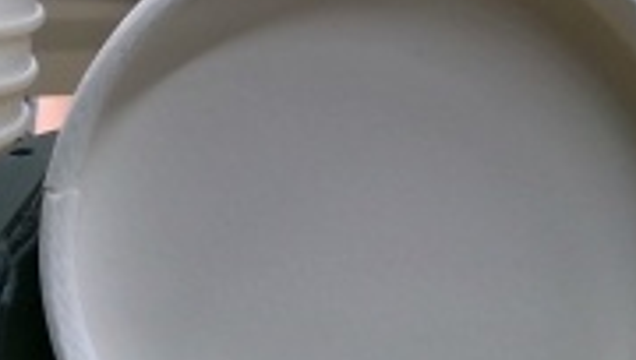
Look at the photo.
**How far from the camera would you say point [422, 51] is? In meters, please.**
Depth: 0.08 meters.

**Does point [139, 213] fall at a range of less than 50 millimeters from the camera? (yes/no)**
no

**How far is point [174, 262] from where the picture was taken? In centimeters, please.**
That's 8 centimeters.

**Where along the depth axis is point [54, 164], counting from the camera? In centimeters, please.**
8 centimeters from the camera.

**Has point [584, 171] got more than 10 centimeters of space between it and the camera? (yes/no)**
no

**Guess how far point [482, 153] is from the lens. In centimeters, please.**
It's about 9 centimeters away.

